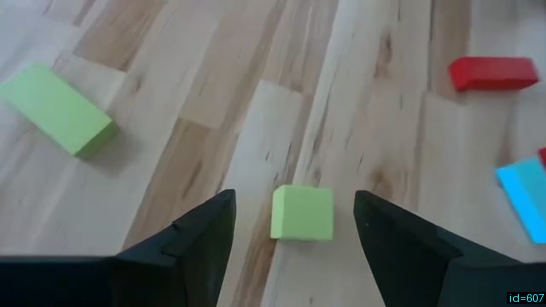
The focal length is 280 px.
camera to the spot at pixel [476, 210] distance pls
~20.6 centimeters
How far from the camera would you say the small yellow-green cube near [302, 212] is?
~15.5 centimeters
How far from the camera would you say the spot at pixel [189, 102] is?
~18.8 centimeters
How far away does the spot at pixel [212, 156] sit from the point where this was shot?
~18.1 centimeters
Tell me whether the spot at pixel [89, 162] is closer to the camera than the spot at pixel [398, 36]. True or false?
true
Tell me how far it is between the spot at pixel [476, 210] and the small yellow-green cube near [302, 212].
~14.6 centimeters
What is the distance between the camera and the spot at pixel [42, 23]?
~18.4 centimeters
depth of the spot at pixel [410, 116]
~21.9 centimeters
